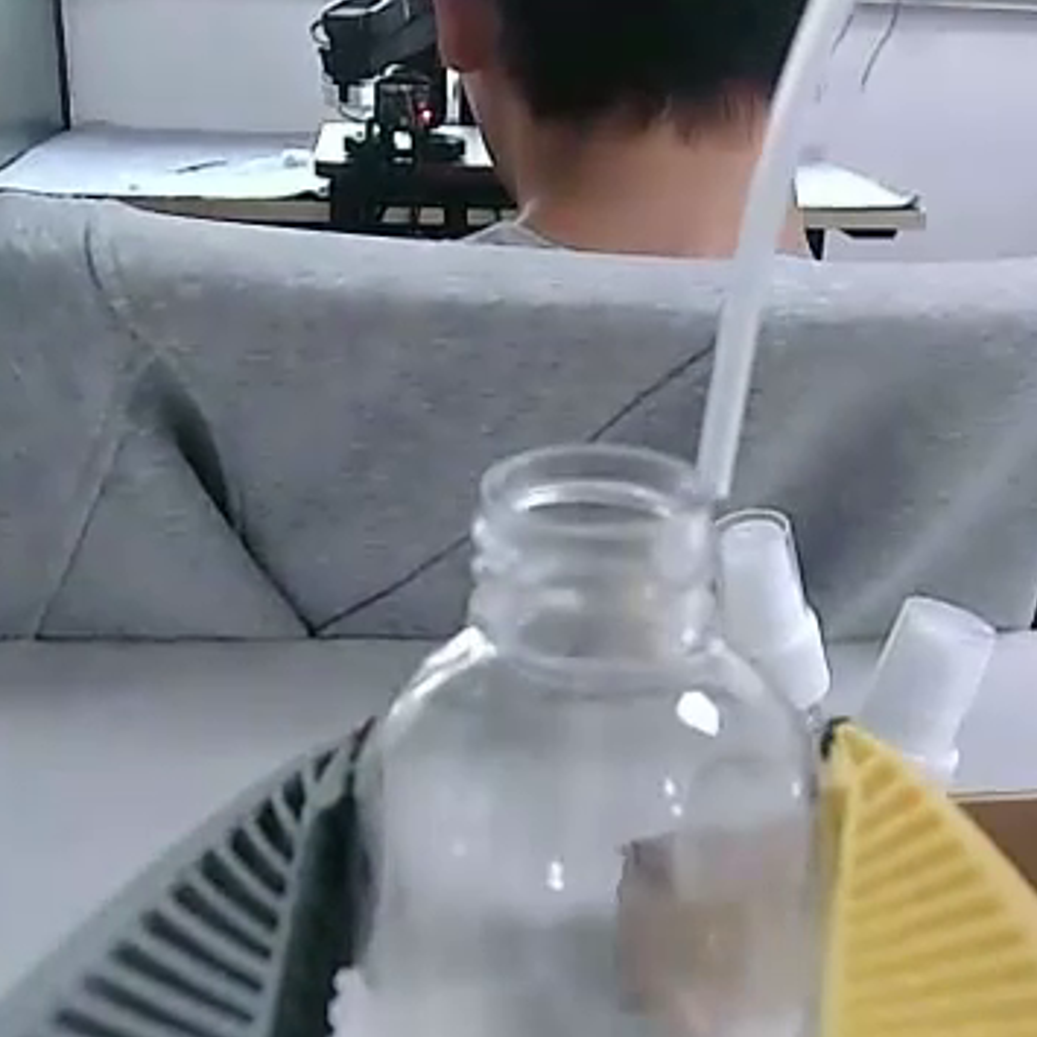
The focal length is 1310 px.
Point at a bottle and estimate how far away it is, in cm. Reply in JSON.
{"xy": [591, 787], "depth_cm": 12.6}
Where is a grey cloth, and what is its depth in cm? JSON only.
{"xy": [182, 425], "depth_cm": 39.6}
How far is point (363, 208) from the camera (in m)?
1.125
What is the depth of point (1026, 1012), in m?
0.107
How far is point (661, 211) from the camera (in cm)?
50.1
